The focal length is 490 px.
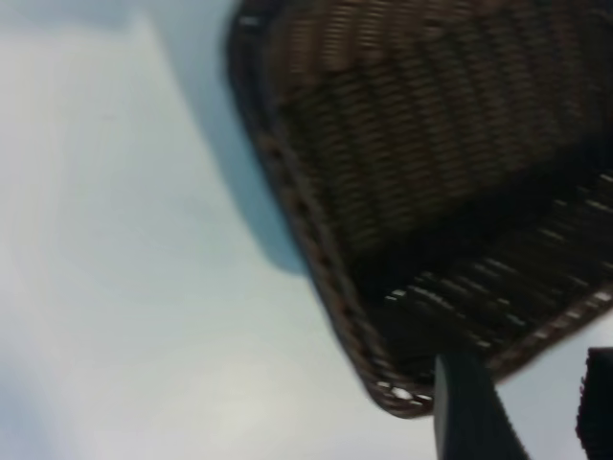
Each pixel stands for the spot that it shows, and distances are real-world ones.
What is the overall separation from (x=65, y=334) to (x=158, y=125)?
0.118 metres

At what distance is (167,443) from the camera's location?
279 mm

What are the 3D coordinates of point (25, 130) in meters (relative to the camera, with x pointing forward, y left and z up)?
(0.240, 0.138, 0.042)

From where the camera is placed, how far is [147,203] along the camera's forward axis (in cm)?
26.0

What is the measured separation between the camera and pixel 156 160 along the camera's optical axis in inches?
10.18

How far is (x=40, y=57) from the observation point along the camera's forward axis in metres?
0.236

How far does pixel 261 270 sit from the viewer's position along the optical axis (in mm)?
285

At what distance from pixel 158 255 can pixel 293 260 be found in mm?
75

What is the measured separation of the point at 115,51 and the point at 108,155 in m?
0.051

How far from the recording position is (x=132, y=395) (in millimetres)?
271

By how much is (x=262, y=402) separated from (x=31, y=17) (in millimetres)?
235

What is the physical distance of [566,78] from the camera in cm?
31.1

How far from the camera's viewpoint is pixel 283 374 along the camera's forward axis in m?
0.297

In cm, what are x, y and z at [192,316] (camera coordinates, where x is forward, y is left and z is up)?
(27.4, 6.6, -5.5)
